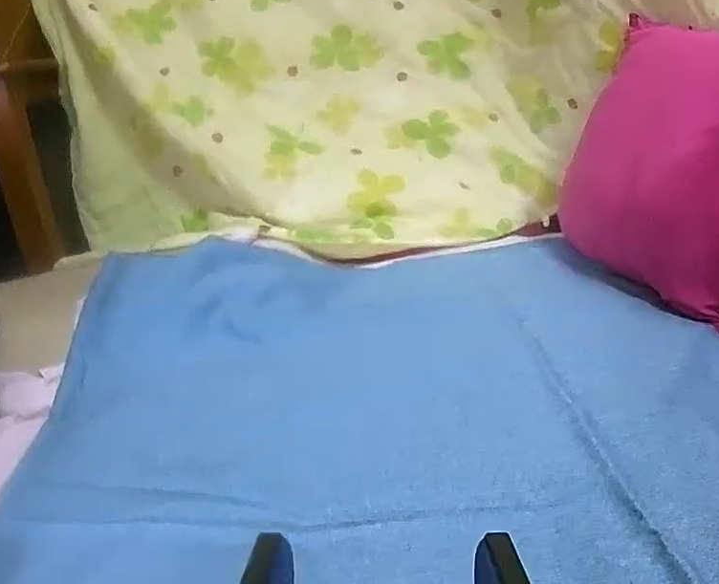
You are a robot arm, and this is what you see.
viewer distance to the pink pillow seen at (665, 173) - 23 in
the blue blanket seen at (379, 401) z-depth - 20 in
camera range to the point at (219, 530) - 16 in
